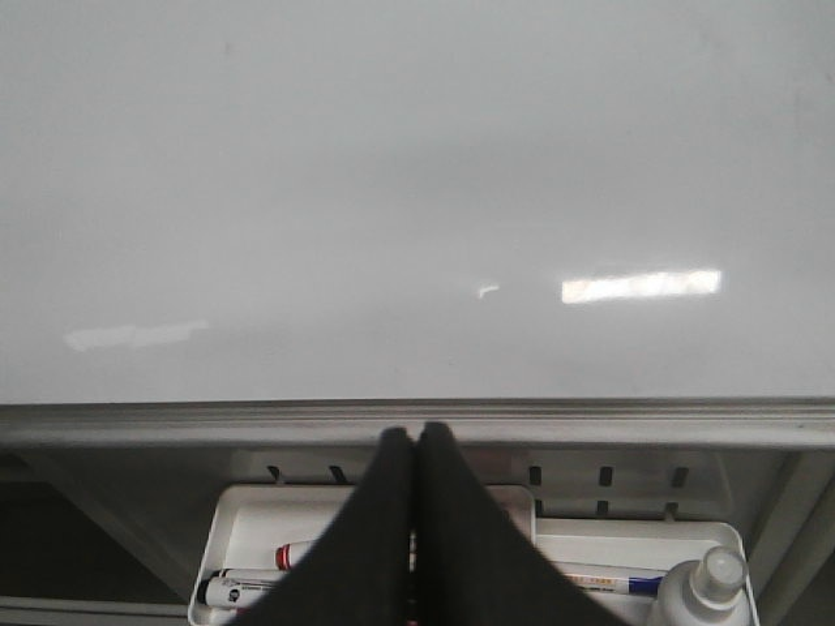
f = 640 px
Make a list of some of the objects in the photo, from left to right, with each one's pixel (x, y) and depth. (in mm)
white plastic tray: [249, 522]; 404 mm
blue marker: [612, 579]; 356 mm
white plastic bottle: [707, 591]; 279 mm

